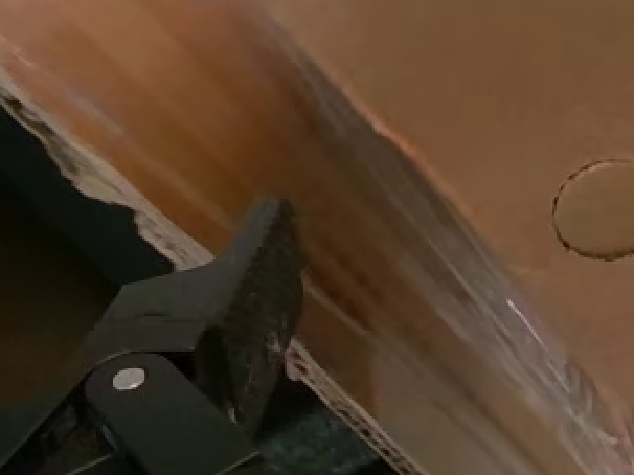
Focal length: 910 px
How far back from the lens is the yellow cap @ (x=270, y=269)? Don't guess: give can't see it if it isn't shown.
can't see it

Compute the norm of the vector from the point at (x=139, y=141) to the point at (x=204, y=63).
4.1 cm

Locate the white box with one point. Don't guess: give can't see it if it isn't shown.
can't see it

